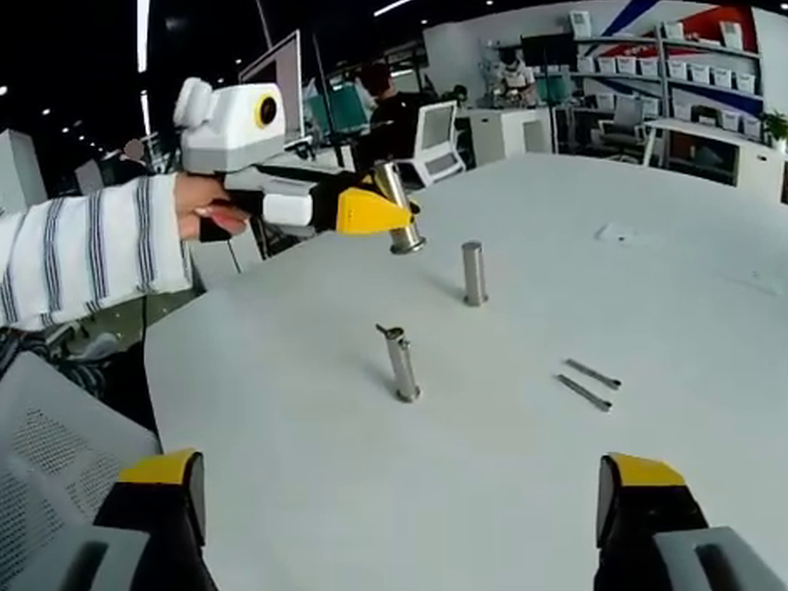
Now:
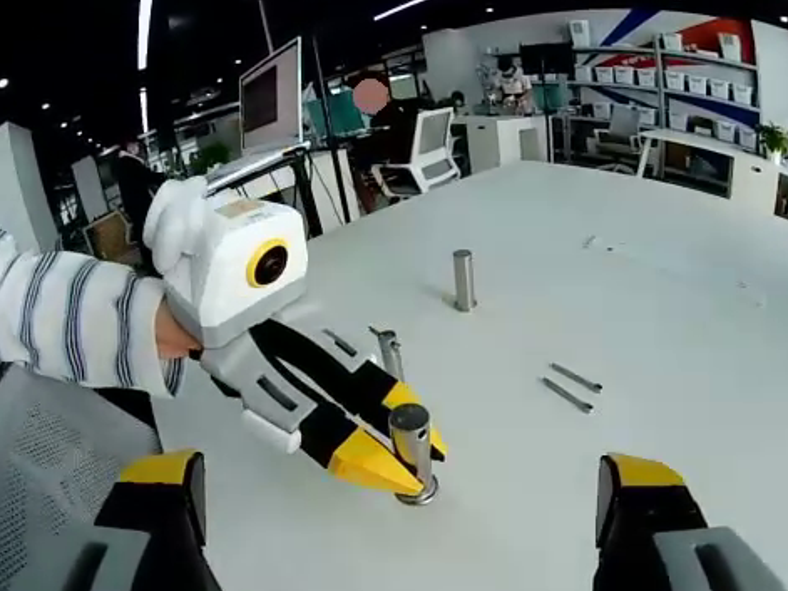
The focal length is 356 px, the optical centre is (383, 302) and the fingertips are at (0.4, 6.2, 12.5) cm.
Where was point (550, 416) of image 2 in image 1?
[564, 414]
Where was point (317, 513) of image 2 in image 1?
[321, 515]
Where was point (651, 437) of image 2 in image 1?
[669, 435]
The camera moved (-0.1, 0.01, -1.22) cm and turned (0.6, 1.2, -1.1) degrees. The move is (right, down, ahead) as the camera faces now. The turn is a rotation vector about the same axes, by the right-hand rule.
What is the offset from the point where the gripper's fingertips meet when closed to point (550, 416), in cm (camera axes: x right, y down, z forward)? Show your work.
Match in image 1: (564, 414)
Lens distortion: too large to triangulate
Depth ≈ 23.7 cm
Right of the camera ≈ 12.6 cm
Down from the camera ≈ 8.6 cm
From the fingertips = (right, down, depth) - fingertips = (12.6, 8.6, 23.7) - (0.4, 6.2, 12.5) = (12.2, 2.4, 11.2) cm
Between the fingers? no
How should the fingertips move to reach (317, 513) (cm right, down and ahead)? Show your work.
Match in image 1: (321, 515)
Lens distortion: too large to triangulate
Depth ≈ 20.4 cm
Right of the camera ≈ -4.4 cm
Down from the camera ≈ 14.0 cm
From the fingertips = (right, down, depth) - fingertips = (-4.4, 14.0, 20.4) - (0.4, 6.2, 12.5) = (-4.8, 7.8, 7.9) cm
Between the fingers? no
